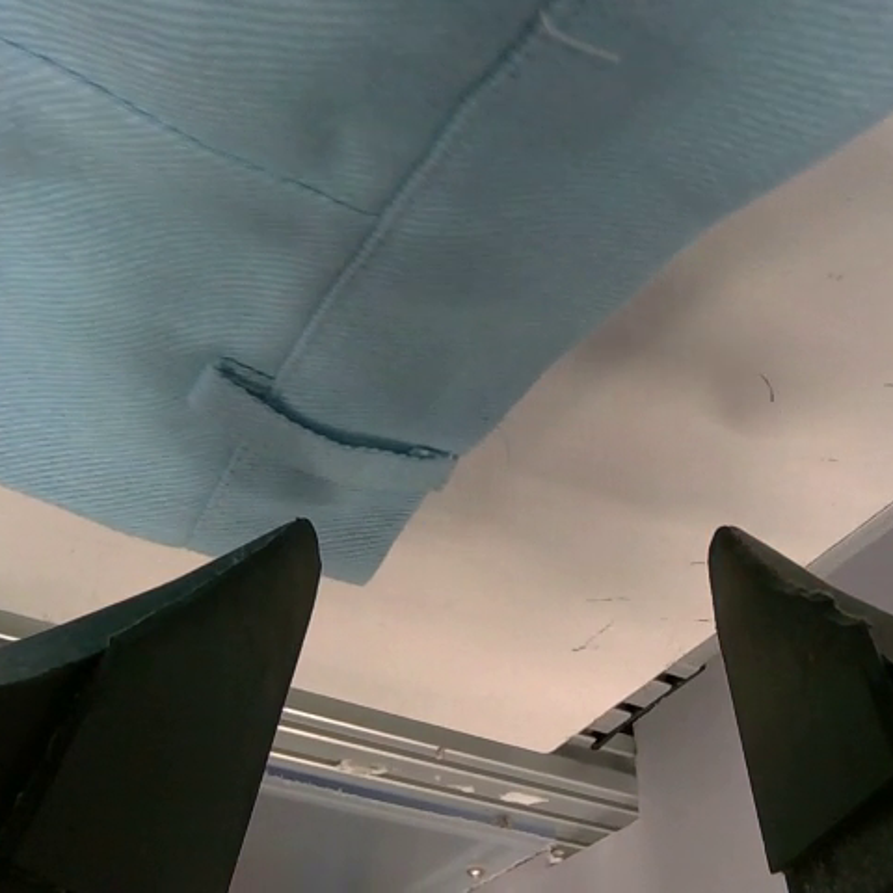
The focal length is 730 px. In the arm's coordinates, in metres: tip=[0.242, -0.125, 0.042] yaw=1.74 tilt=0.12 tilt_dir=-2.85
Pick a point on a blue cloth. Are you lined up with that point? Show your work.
Blue cloth: at (274, 242)
Going straight down, the gripper lands at: (518, 433)
Offset right in the picture ≈ -0.034 m
Offset up in the picture ≈ 0.063 m
Picture right, in the arm's axes = (cos(yaw), sin(yaw)) = (cos(1.74), sin(1.74)) = (-0.168, 0.986)
Picture up, in the arm's axes = (-sin(yaw), cos(yaw)) = (-0.986, -0.168)
Move = offset right × picture right + offset up × picture up = -0.034 × (-0.168, 0.986) + 0.063 × (-0.986, -0.168) = (-0.056, -0.044) m
New position = tip + move = (0.242, -0.125) + (-0.056, -0.044) = (0.186, -0.169) m
Distance to move = √((-0.056)² + (-0.044)²) = 0.071 m
Lined up (within 0.02 m)? 0.071 ≥ 0.02, so no
